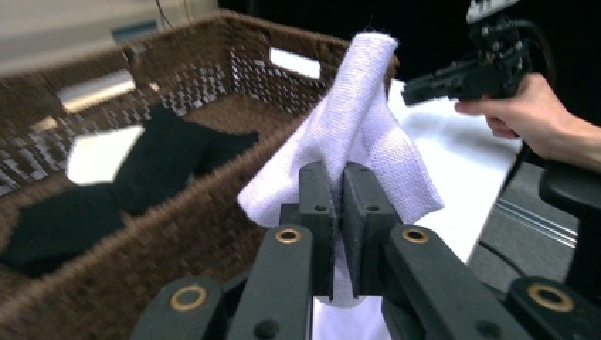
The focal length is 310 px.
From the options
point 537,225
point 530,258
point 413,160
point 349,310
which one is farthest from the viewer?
point 537,225

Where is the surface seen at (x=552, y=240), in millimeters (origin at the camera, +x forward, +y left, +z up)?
(1077, -895, -251)

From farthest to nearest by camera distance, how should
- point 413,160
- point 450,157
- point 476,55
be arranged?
point 450,157, point 476,55, point 413,160

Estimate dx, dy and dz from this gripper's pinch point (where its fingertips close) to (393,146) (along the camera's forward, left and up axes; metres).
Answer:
(0.009, -0.027, 0.016)

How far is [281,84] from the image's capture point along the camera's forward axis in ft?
1.373

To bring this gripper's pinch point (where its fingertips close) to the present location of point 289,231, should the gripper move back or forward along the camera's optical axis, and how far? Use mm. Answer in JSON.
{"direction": "back", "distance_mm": 41}

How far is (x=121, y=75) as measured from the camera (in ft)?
1.140

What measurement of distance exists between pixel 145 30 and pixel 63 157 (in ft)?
4.644

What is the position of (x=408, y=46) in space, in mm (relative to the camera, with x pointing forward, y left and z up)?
(1259, -451, 509)

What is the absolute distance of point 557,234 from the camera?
3.573 ft

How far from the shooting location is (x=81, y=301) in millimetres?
134

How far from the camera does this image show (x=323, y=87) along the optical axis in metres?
0.375

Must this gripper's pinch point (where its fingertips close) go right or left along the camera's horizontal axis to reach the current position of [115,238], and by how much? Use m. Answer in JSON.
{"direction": "left", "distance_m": 0.094}

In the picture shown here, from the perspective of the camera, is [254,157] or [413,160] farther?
[254,157]

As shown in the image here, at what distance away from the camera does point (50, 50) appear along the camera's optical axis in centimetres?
123.3

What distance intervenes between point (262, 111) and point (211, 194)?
28.9 cm

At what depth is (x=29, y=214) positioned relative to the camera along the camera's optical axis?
276 mm

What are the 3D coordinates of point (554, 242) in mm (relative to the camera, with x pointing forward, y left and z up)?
(1070, -899, -259)

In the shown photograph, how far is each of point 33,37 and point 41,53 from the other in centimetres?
6.0

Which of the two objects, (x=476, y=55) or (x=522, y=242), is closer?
(x=476, y=55)

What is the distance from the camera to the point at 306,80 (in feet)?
1.272

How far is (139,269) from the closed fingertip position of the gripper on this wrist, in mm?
109

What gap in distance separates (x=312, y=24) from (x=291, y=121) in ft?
4.244

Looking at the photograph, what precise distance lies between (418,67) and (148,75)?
3.843 feet

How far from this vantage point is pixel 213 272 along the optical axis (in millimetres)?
205

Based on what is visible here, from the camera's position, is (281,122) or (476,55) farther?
(281,122)

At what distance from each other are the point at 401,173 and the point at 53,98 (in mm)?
349
